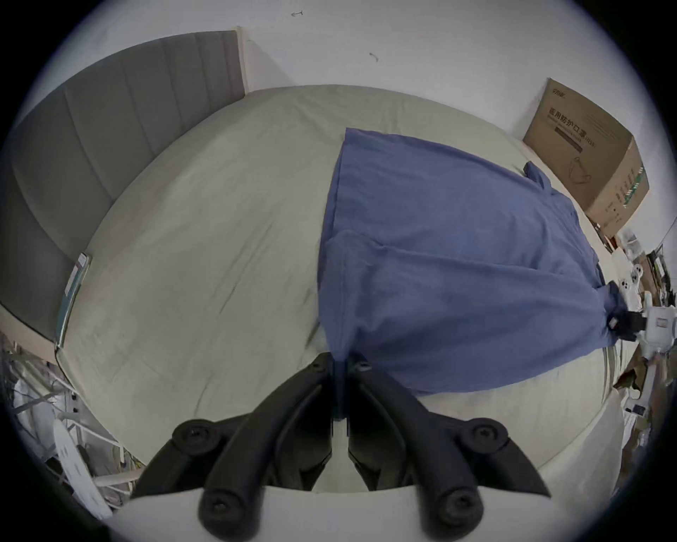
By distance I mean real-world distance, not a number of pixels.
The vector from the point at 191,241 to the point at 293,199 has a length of 120 millimetres.
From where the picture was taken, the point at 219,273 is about 158 millimetres away.
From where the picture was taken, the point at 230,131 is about 324 millimetres away.
